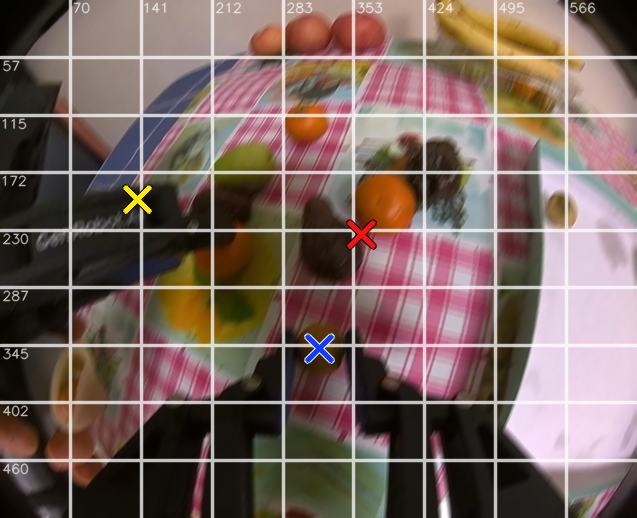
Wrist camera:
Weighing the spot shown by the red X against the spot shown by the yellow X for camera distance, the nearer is the spot shown by the yellow X.
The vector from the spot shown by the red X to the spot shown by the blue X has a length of 7 cm.
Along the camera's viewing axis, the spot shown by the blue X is 10 cm out.
